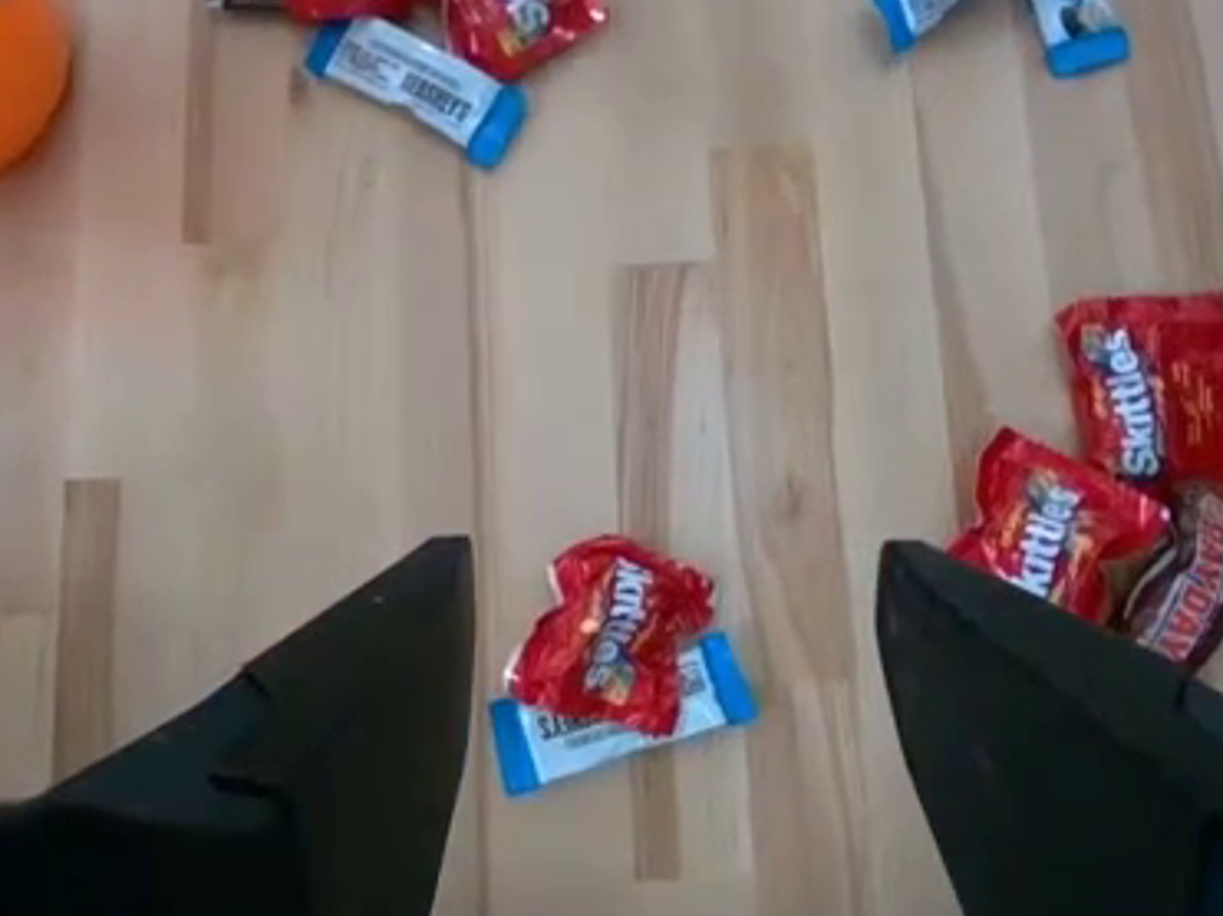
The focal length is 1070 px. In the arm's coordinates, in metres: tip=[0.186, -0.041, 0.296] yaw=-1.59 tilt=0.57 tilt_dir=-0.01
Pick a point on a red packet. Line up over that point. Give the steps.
Red packet: pixel (604, 627)
Where the gripper would land: (620, 627)
Offset right in the picture ≈ -0.006 m
Offset up in the picture ≈ 0.001 m
Picture right, in the arm's axes = (cos(yaw), sin(yaw)) = (cos(-1.59), sin(-1.59)) = (-0.019, -1.000)
Picture up, in the arm's axes = (-sin(yaw), cos(yaw)) = (1.000, -0.019)
Move = offset right · picture right + offset up · picture up = -0.006 · (-0.019, -1.000) + 0.001 · (1.000, -0.019) = (0.001, 0.006) m
Goal = tip + move = (0.186, -0.041) + (0.001, 0.006) = (0.187, -0.035) m
Length of the move = √(0.001² + 0.006²) = 0.006 m
Lined up already (within 0.02 m)? 0.006 < 0.02, so yes
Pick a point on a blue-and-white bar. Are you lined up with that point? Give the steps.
Blue-and-white bar: pixel (618, 743)
Where the gripper would land: (620, 627)
Offset right in the picture ≈ -0.001 m
Offset up in the picture ≈ -0.040 m
Picture right, in the arm's axes = (cos(yaw), sin(yaw)) = (cos(-1.59), sin(-1.59)) = (-0.019, -1.000)
Picture up, in the arm's axes = (-sin(yaw), cos(yaw)) = (1.000, -0.019)
Move = offset right · picture right + offset up · picture up = -0.001 · (-0.019, -1.000) + (-0.040) · (1.000, -0.019) = (-0.040, 0.002) m
Goal = tip + move = (0.186, -0.041) + (-0.040, 0.002) = (0.146, -0.039) m
Length of the move = √((-0.040)² + 0.002²) = 0.040 m
Lined up (within 0.02 m)? 0.040 ≥ 0.02, so no
